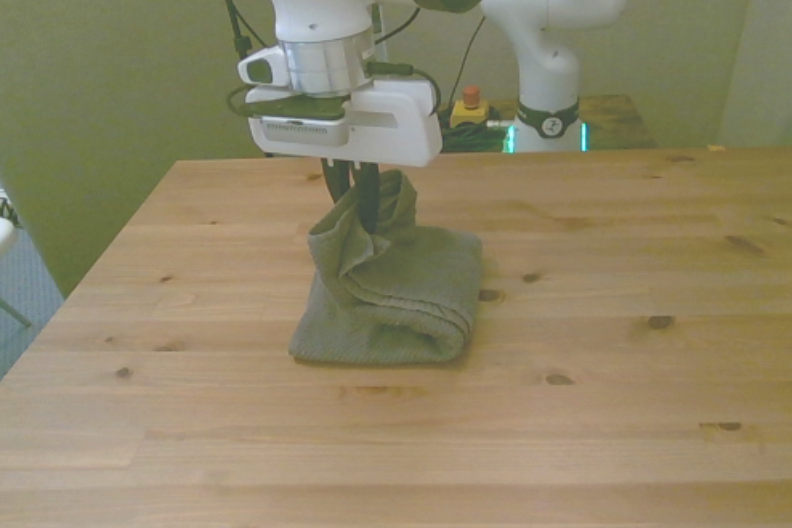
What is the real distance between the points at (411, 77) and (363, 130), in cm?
7.1
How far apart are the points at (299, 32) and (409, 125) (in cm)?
12.4
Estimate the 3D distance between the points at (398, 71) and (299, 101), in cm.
11.2
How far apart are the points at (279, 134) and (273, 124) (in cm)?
1.1
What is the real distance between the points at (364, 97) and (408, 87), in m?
0.041
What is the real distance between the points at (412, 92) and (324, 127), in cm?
10.2
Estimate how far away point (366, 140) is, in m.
0.604
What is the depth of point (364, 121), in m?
0.596
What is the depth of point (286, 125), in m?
0.631
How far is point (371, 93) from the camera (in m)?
0.576
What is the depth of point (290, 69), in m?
0.565
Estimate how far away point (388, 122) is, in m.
0.587
